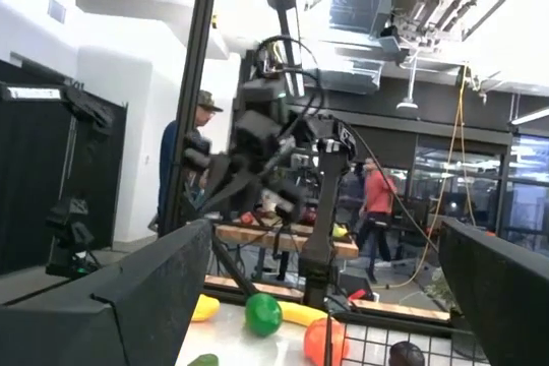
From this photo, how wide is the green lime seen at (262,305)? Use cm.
Somewhere near 6.9 centimeters.
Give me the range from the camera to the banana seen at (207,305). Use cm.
It's about 64.0 centimeters away.
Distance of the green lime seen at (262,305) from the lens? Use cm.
The green lime seen at (262,305) sits about 61.9 centimeters away.
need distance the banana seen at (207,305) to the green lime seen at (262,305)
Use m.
I'd say 0.111 meters.
